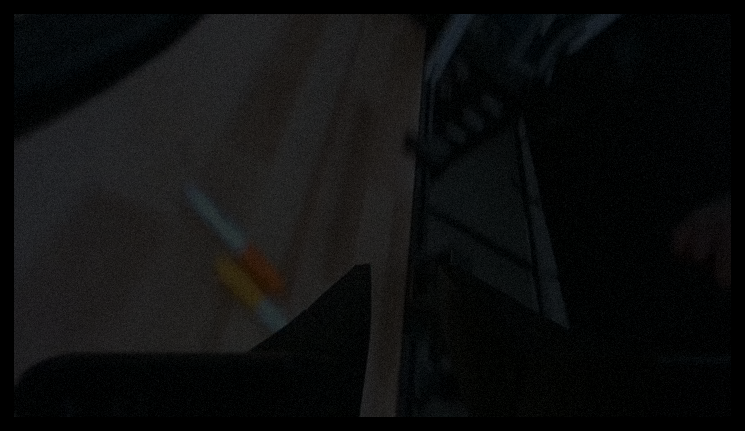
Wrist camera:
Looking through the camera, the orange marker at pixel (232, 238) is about 23.2 cm away.
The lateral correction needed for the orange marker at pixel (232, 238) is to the left.
